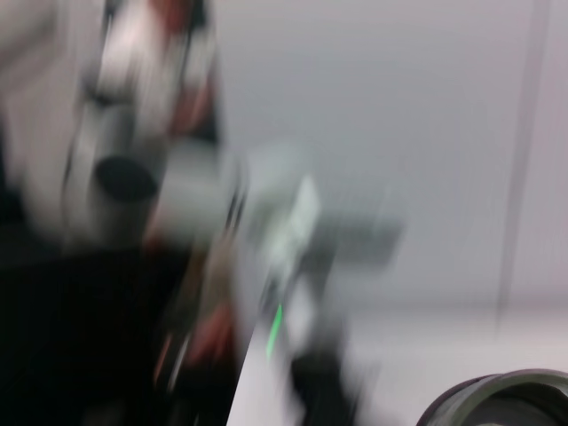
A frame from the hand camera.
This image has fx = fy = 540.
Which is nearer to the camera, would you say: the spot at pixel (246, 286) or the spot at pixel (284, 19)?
spot at pixel (284, 19)
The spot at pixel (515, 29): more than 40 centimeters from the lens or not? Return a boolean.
true
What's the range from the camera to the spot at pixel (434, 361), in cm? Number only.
71.9
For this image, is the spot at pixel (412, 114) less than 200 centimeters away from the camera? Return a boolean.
true
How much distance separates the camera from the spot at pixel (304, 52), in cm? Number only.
68.3
